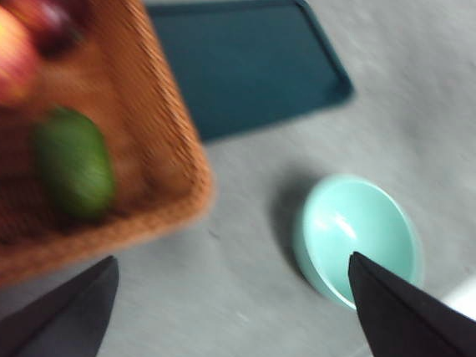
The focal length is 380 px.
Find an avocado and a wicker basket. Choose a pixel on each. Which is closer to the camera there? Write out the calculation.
Avocado: pixel (75, 163), depth ≈ 26.4 cm
Wicker basket: pixel (170, 140), depth ≈ 31.6 cm
Comparison: 26.4 < 31.6
Closer to the camera: avocado
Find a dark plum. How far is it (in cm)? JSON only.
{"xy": [44, 15], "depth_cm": 29.7}
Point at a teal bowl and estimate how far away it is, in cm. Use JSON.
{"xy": [358, 236], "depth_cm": 40.4}
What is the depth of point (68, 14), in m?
0.307
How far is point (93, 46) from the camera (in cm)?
36.8
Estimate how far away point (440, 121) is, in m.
0.536
